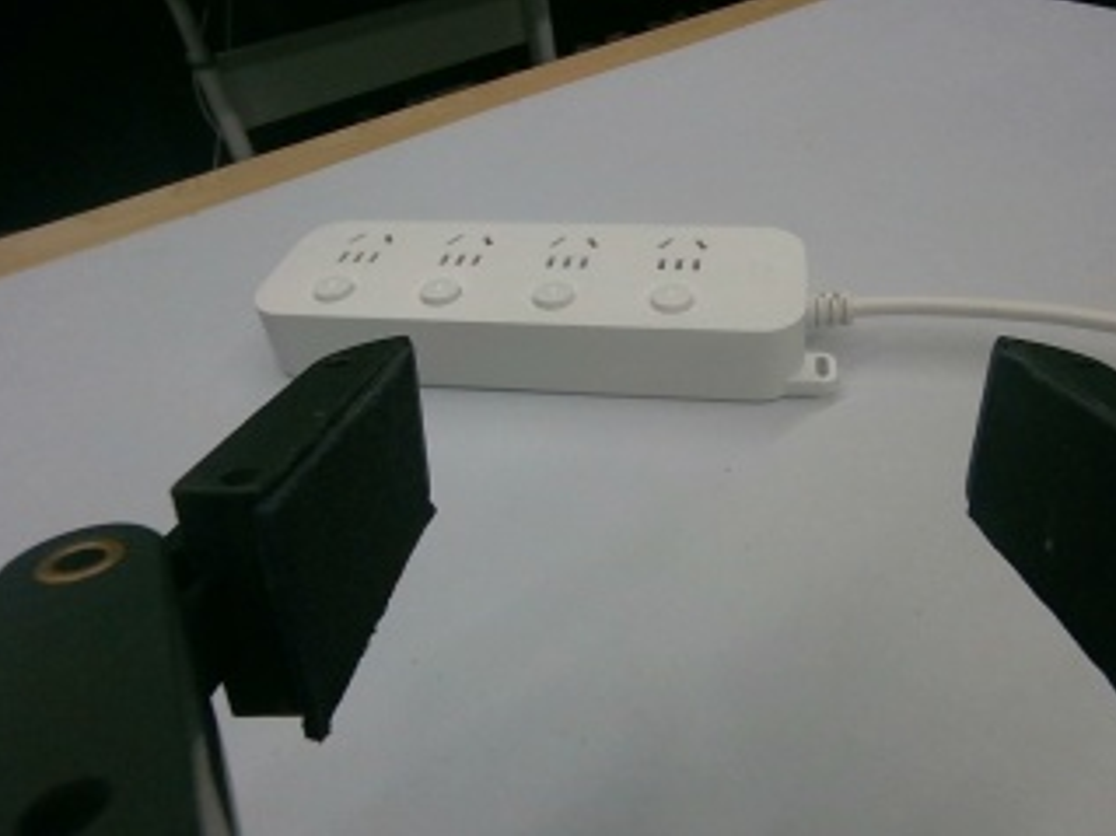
- Work out how long the power strip is.
Options: 0.102m | 0.196m
- 0.196m
- The round white button at pixel column 551, row 295 is how far from the camera?
Options: 0.266m | 0.419m
- 0.266m
